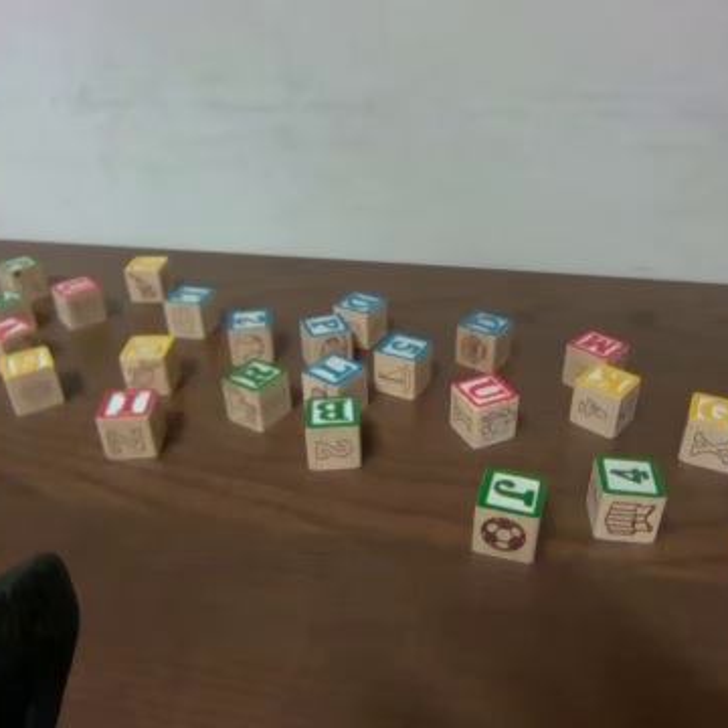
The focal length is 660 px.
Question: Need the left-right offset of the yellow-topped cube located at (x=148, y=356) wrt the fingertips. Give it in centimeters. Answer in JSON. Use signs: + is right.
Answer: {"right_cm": -15.8}

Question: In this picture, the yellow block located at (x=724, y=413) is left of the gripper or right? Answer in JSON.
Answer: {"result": "right"}

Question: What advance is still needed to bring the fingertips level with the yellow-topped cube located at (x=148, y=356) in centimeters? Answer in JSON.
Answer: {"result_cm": 31.6}

